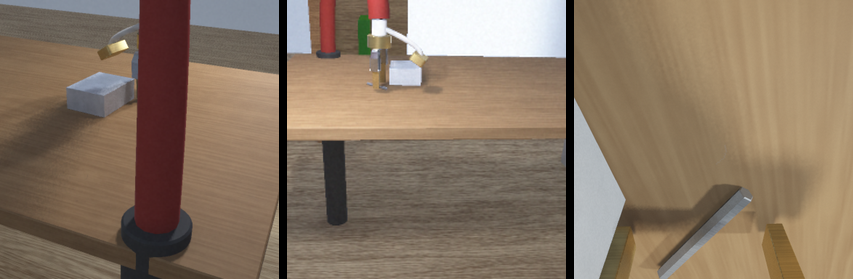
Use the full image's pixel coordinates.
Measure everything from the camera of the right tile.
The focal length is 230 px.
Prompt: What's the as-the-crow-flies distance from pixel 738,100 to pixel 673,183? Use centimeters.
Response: 4.8

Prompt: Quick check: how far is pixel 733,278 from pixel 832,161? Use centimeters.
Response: 10.5

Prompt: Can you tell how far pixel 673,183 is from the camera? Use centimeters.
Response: 10.5

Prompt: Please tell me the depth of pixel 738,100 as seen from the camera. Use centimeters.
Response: 8.5

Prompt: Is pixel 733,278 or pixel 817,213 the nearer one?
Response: pixel 817,213

